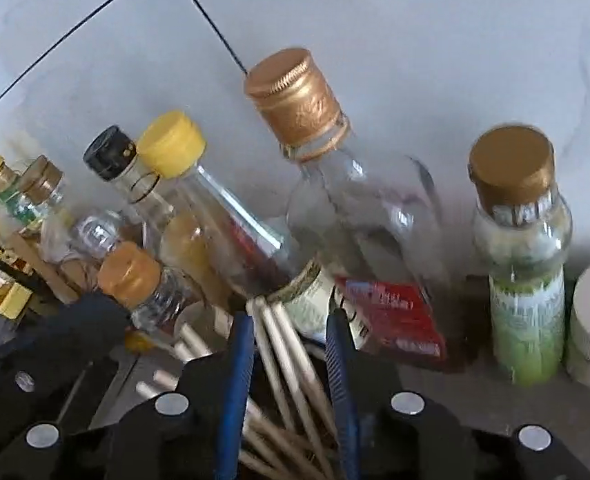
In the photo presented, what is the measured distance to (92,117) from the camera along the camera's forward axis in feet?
0.99

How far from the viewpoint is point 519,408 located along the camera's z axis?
25.2 cm

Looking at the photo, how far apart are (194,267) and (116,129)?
101 mm

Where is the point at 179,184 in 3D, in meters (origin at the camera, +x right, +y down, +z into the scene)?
(-0.060, -0.028, 0.213)

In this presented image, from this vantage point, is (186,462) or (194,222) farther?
(194,222)

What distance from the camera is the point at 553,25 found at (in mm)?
122

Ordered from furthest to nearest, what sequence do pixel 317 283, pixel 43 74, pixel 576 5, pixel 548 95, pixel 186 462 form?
pixel 43 74 → pixel 317 283 → pixel 548 95 → pixel 576 5 → pixel 186 462

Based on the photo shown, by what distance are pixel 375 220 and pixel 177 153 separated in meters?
0.10

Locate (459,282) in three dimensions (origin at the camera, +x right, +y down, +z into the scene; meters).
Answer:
(0.116, 0.030, 0.283)

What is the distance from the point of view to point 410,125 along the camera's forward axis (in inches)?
7.67

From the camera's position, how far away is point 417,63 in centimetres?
16.5

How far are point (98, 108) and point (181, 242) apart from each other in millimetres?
128

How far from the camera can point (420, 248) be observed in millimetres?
188

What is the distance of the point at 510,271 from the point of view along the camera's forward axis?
0.541ft

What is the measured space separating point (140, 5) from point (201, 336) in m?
0.20

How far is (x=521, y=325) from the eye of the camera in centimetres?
19.4

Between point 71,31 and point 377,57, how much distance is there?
197 millimetres

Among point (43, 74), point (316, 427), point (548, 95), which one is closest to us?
point (548, 95)

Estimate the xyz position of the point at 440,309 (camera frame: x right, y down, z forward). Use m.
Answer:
(0.081, 0.039, 0.226)

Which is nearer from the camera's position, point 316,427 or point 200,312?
point 316,427

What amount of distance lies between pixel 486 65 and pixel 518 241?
72mm

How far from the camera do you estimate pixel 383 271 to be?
7.96 inches

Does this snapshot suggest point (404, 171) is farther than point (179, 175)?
No
